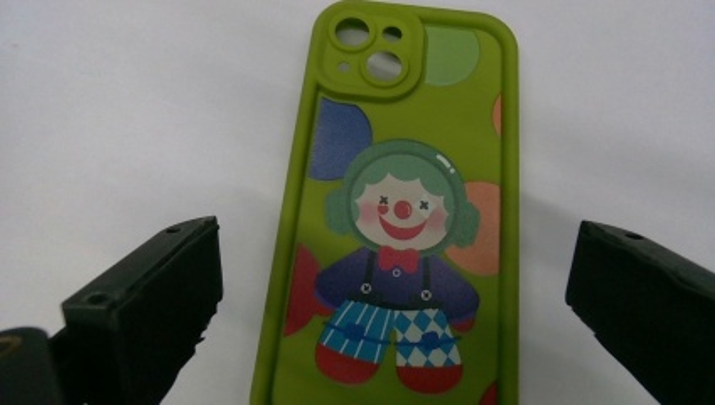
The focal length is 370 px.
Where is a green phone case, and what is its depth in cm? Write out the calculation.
Pixel: (397, 127)
Edge pixels: (284, 202), (518, 202)
Apparent size = 518 - 284 = 234 px
Actual size ≈ 7.8 cm
Distance from the camera = focal length × actual size / apparent size = 370 × 7.8 / 234 = 12.3 cm
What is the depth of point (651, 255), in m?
0.070
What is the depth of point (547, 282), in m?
0.117
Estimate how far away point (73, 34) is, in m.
0.144
